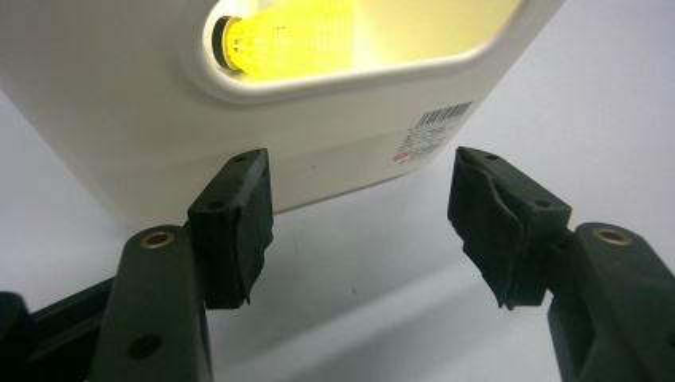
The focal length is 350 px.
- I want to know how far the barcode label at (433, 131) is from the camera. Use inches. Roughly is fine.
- The depth is 6 inches.
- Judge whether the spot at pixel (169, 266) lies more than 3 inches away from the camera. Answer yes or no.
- no
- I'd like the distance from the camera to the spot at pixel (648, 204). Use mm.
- I'd estimate 225 millimeters.
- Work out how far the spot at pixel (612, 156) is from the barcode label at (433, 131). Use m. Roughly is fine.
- approx 0.18 meters
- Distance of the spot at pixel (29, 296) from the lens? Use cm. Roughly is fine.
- About 12 centimeters from the camera.
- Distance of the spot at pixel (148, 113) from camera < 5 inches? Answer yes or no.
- yes
